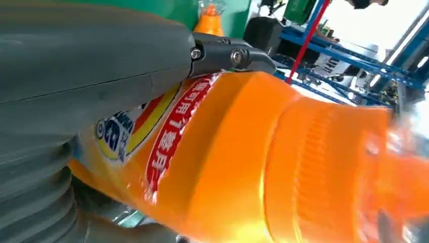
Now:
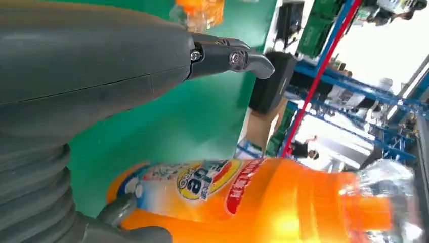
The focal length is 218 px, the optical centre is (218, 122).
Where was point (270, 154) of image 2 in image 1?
hidden
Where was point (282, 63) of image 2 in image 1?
[267, 29]
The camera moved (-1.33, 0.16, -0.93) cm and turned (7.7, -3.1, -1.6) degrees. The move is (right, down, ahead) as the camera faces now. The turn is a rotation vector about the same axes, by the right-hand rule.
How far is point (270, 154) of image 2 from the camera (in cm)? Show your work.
In image 1: hidden, so can't triangulate
Estimated depth ≈ 299.5 cm
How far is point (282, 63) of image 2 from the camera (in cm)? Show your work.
In image 1: (267, 29)
Lens distortion: small
With the camera's turn undone = (267, 29) rotated by (-7.7, 3.1, 1.6) degrees = (279, 62)
Parallax in x = 279 - 282 = -3 px, too small to triangulate
Estimated depth ≈ 83.3 cm
